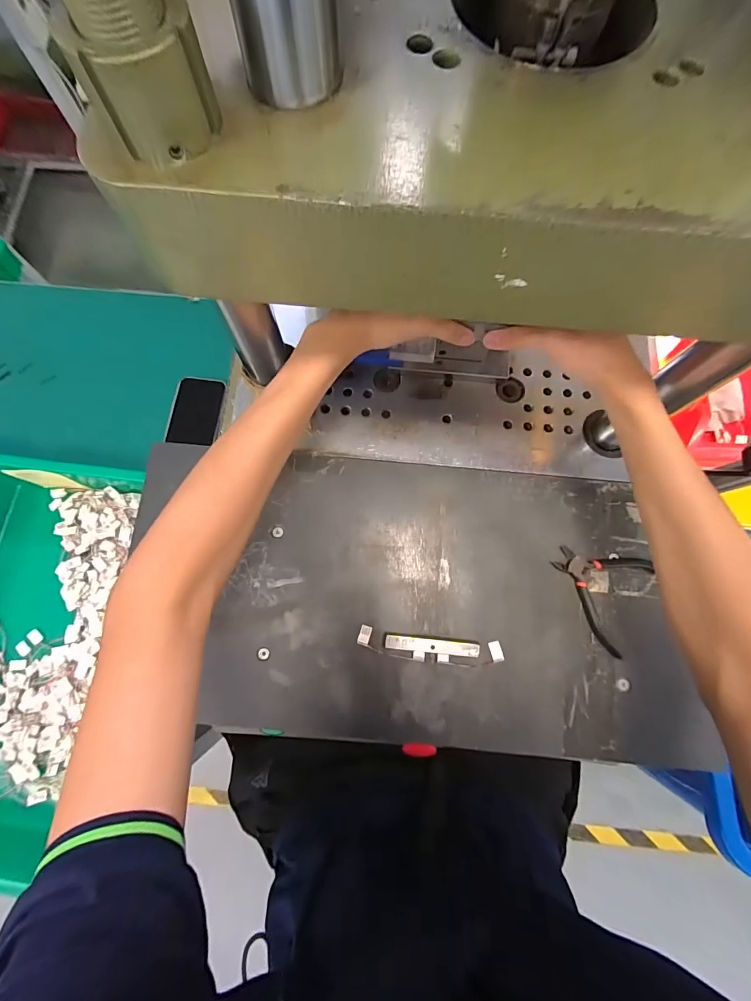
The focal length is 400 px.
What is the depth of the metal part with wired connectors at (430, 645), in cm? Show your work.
Edges: (356, 639), (504, 657)
Real size ≈ 15.6 cm
Apparent size = sqrt((504 - 356)^2 + (657 - 639)^2) = 149 px
Depth = focal length * real size / apparent size = 400 * 15.6 / 149 = 41.9 cm
